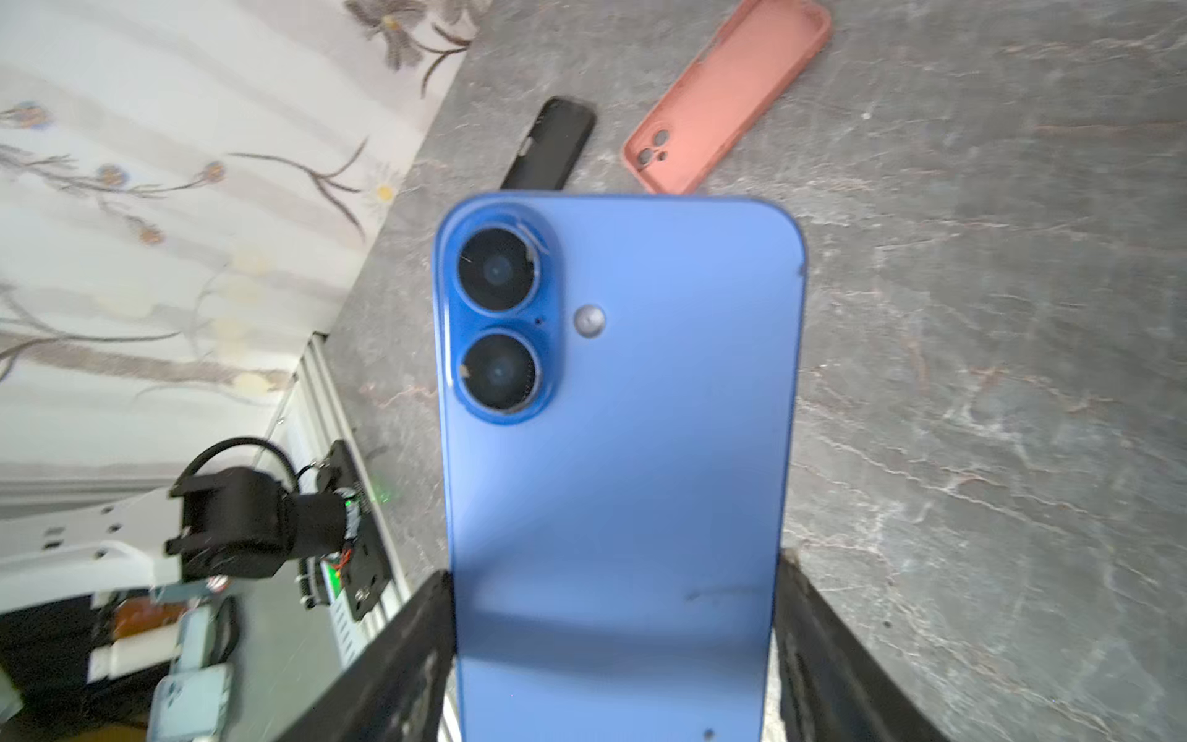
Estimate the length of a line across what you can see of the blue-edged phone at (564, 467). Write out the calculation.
Physical size ≈ 7.0 cm
Edge pixels: (444, 467), (786, 467)
Size in the image = 786 − 444 = 342 px
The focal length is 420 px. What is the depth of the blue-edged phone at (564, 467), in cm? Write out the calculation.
Depth = focal length × physical size ÷ size in the image = 420 × 7.0 ÷ 342 = 8.6 cm
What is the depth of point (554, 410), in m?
0.084
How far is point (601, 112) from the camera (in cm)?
38.5
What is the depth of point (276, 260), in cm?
58.3
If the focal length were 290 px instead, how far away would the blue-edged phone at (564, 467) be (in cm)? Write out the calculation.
Depth = focal length × physical size ÷ size in the image = 290 × 7.0 ÷ 342 = 5.9 cm
